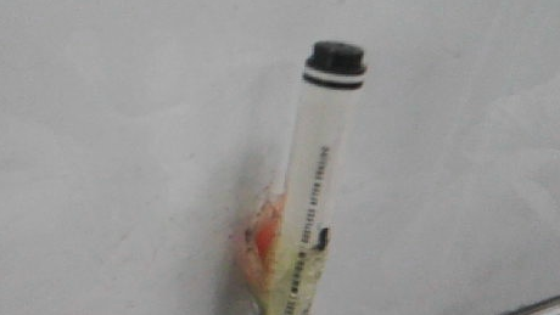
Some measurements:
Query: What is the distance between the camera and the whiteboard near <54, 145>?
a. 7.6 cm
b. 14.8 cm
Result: b
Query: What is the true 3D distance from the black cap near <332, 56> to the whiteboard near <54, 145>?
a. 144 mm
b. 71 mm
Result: b
